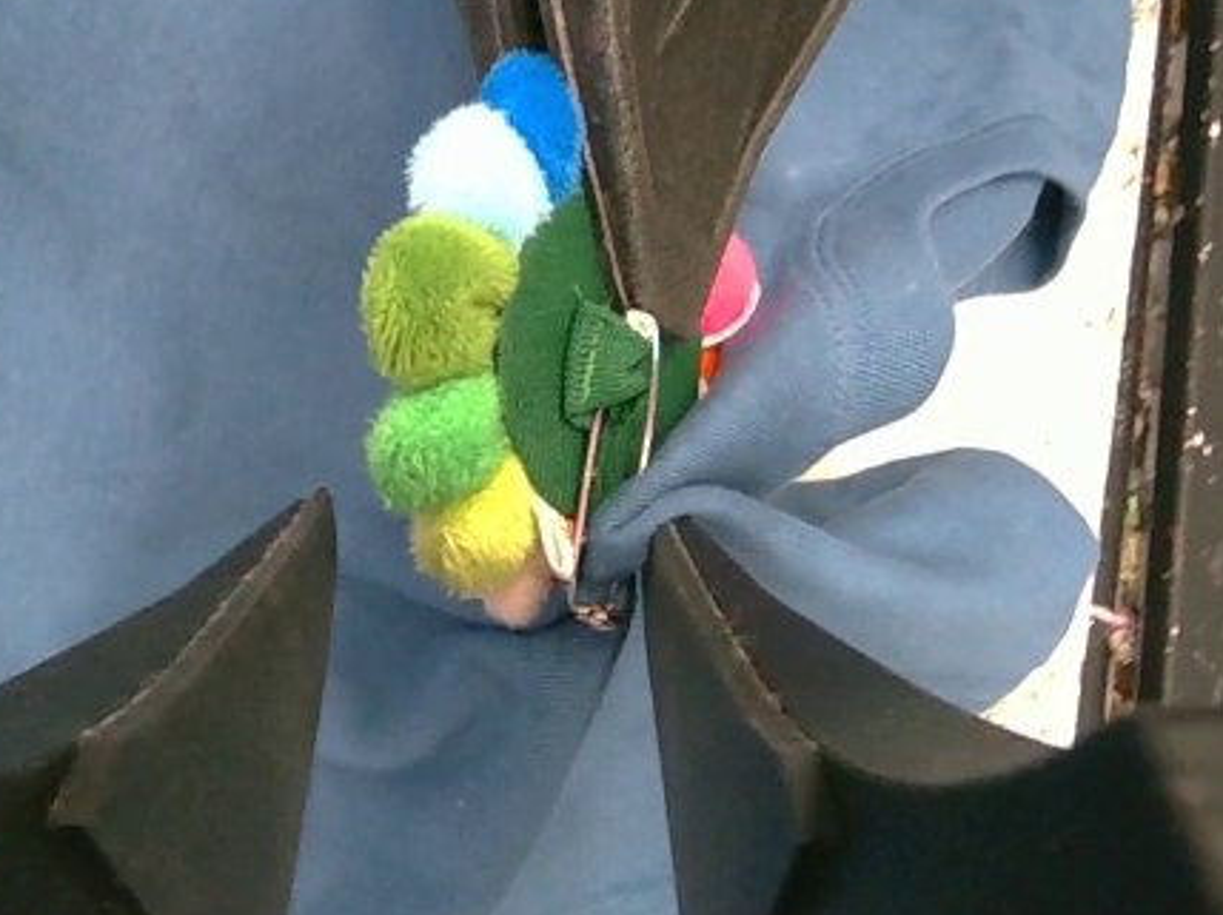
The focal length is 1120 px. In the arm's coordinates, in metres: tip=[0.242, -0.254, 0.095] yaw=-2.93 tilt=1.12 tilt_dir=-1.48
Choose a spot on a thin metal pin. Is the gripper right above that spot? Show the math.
Thin metal pin: at (594, 505)
Going straight down, the gripper lands at: (486, 531)
Offset right in the picture ~ 0.010 m
Offset up in the picture ~ 0.002 m
Picture right, in the arm's axes = (cos(yaw), sin(yaw)) = (cos(-2.93), sin(-2.93)) = (-0.978, -0.210)
Picture up, in the arm's axes = (-sin(yaw), cos(yaw)) = (0.210, -0.978)
Move = offset right * picture right + offset up * picture up = 0.010 * (-0.978, -0.210) + 0.002 * (0.210, -0.978) = (-0.009, -0.004) m
Target = tip + move = (0.242, -0.254) + (-0.009, -0.004) = (0.233, -0.258) m
Length of the move = sqrt((-0.009)**2 + (-0.004)**2) = 0.010 m
Lined up (within 0.02 m)? 0.010 < 0.02, so yes
